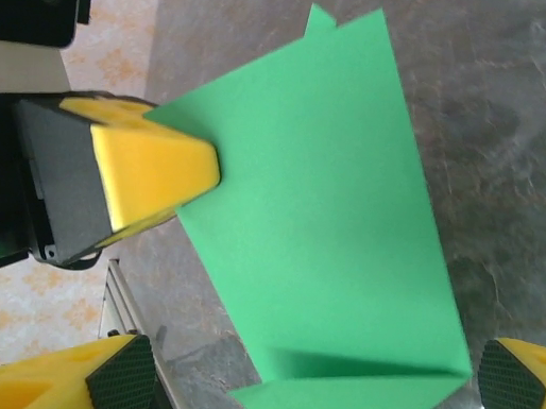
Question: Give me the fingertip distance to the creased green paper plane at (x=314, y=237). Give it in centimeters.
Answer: around 4.6 centimetres

